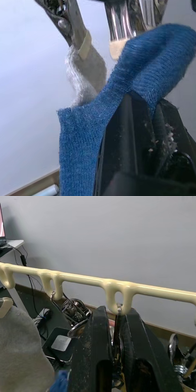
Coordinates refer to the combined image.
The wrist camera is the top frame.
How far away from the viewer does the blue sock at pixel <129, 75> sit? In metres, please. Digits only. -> 0.099
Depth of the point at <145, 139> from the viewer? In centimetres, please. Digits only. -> 6.3
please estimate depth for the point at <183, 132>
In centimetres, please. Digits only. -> 6.9
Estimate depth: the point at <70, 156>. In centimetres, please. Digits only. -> 10.5
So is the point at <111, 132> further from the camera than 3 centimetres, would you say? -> Yes.
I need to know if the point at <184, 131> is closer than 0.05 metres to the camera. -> No.
